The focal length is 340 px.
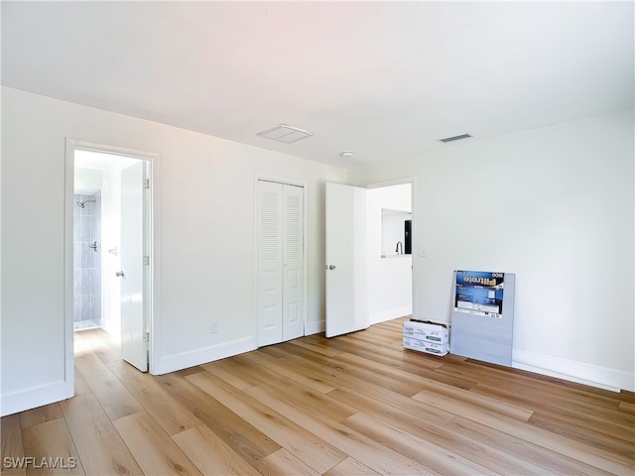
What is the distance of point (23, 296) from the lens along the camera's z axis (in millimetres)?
2600

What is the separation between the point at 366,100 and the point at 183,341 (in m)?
2.87

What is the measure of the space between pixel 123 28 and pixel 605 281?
13.4 feet

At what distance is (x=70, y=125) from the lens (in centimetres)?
282

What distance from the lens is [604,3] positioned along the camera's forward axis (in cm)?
165

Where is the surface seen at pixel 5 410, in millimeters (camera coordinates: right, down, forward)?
(-2263, 1249, 2494)

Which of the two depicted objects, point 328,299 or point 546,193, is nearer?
point 546,193

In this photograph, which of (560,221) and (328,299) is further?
(328,299)

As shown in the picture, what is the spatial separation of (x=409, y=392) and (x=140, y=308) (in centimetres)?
265

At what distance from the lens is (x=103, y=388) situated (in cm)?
300

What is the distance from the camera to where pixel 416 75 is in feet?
7.68

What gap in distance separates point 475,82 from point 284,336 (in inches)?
137

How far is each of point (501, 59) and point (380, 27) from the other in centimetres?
87

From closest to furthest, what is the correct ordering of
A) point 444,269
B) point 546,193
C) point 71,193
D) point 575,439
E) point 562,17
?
1. point 562,17
2. point 575,439
3. point 71,193
4. point 546,193
5. point 444,269

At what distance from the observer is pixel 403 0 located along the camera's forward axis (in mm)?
1621

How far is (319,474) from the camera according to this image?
1873mm

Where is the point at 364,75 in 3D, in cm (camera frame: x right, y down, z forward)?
(32, -111, 234)

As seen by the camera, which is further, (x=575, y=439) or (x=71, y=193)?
(x=71, y=193)

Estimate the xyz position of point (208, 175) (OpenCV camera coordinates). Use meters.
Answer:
(-1.17, -0.68, 3.70)

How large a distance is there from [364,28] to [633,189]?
2.77m

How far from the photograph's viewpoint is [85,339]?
461 centimetres

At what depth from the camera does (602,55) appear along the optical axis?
2.10 metres

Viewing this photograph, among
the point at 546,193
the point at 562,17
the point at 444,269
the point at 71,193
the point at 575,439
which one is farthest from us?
the point at 444,269
